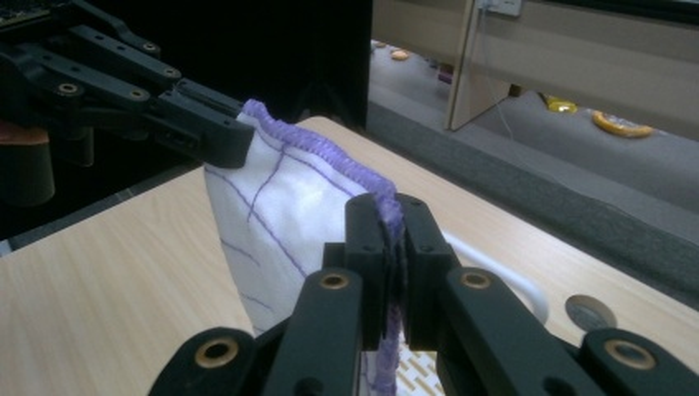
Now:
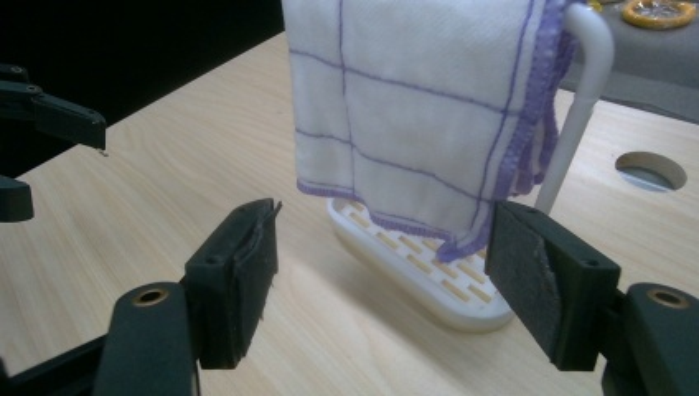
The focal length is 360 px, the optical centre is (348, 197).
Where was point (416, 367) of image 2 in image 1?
out of view
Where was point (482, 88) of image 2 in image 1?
hidden
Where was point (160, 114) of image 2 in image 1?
[186, 190]
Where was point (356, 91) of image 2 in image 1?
hidden
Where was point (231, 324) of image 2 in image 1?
on the gripper
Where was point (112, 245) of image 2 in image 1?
[138, 320]
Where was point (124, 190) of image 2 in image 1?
[150, 265]
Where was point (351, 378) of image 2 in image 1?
out of view
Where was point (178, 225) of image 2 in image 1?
[199, 308]
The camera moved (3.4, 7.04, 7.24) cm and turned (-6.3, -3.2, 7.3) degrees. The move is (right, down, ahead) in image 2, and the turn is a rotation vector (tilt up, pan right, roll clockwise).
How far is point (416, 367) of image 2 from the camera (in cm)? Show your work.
Same point in image 1: out of view, so can't triangulate
Estimated depth ≈ 22.7 cm
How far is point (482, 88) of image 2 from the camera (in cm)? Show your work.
Same point in image 1: hidden, so can't triangulate
Estimated depth ≈ 12.9 cm
